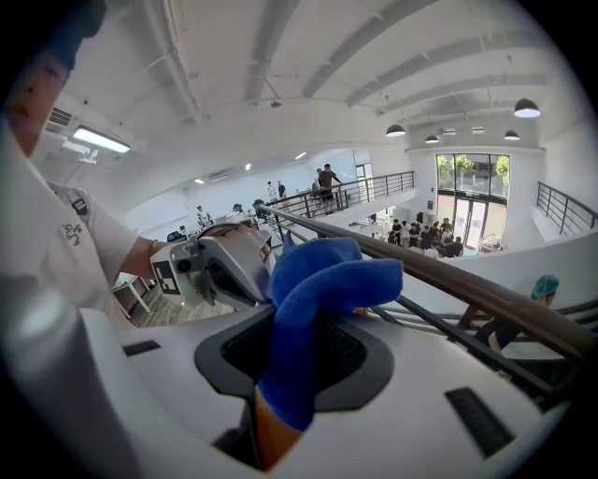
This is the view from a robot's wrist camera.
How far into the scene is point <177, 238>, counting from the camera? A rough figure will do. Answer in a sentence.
The camera is separated from point <177, 238> by 247 centimetres.

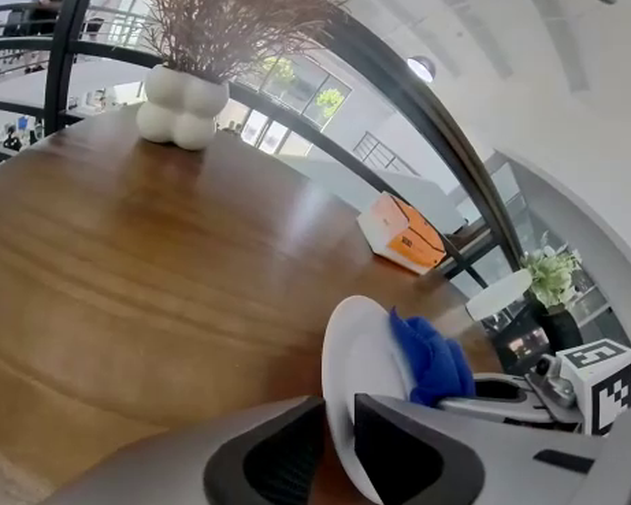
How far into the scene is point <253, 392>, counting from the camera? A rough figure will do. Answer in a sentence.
The camera is separated from point <253, 392> by 9 centimetres.

